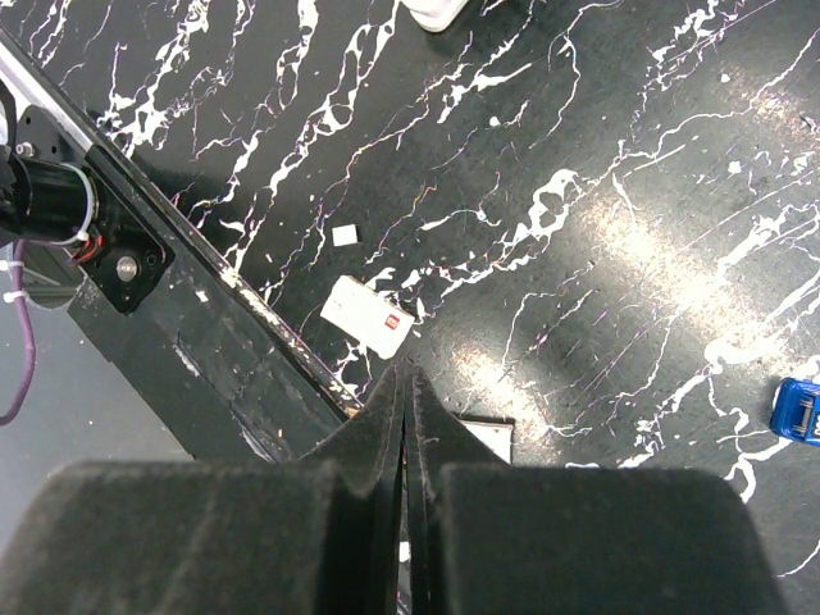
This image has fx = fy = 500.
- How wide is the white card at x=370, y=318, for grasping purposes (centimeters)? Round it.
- About 3 cm.
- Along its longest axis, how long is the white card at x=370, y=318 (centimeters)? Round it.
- About 6 cm.
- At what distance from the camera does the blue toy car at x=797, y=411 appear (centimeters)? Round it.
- About 25 cm.
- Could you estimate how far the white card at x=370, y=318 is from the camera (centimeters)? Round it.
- About 32 cm.
